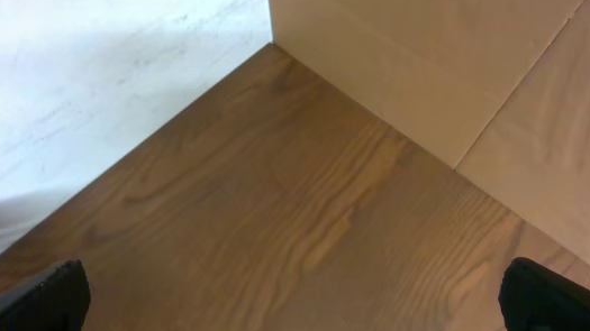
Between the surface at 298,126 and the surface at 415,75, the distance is 21.4 cm.
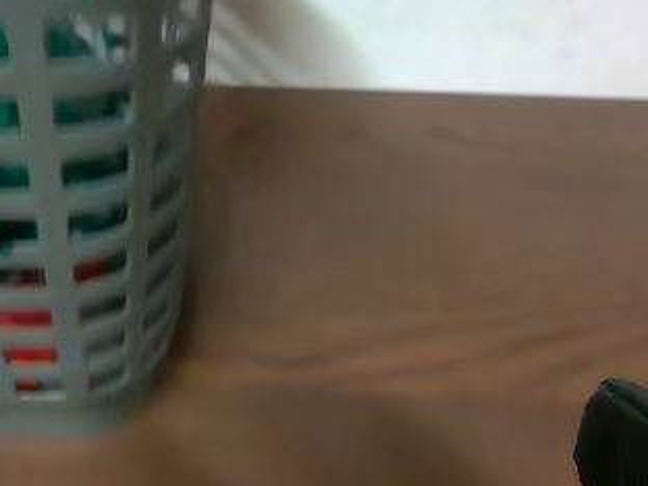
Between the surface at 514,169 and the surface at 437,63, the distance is 14.1 cm.
